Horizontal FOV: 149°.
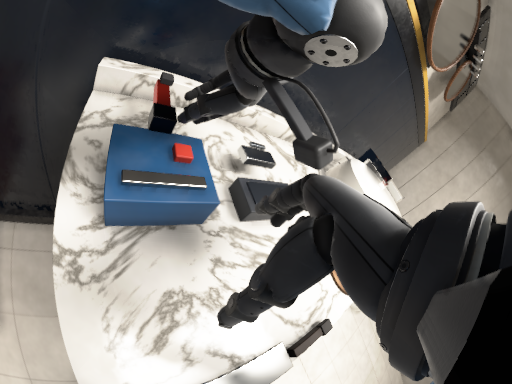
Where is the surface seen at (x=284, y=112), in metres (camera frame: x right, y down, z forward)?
(0.021, -0.058, 0.133)

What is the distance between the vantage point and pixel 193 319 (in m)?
0.187

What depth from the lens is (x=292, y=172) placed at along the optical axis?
562 millimetres

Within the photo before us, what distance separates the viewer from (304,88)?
0.390 feet

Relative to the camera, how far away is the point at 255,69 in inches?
5.01

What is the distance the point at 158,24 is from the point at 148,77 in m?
0.138

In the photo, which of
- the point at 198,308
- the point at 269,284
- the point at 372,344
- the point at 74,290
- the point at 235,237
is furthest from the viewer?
the point at 372,344

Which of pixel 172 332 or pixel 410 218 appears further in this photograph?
pixel 410 218

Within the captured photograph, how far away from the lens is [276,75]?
0.137 meters

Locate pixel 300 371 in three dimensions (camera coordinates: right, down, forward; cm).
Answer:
(29.7, 119.7, 89.0)

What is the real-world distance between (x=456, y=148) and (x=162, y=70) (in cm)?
266.0

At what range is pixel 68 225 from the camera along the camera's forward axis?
5.89 inches

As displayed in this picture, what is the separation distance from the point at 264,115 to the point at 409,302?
1.849ft

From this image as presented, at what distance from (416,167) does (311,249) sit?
8.163 feet

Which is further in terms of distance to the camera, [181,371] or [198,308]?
[198,308]

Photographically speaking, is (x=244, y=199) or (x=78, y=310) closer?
(x=78, y=310)

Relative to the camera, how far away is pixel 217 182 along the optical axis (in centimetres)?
34.9

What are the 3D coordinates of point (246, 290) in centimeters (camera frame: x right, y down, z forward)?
(-0.6, 6.1, 11.1)

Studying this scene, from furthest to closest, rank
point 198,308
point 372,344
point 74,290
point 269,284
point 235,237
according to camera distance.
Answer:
point 372,344 → point 235,237 → point 198,308 → point 74,290 → point 269,284

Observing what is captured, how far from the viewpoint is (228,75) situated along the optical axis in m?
0.233

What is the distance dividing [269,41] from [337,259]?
126 mm

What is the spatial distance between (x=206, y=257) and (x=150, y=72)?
0.381 m

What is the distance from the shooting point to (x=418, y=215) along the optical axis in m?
1.689
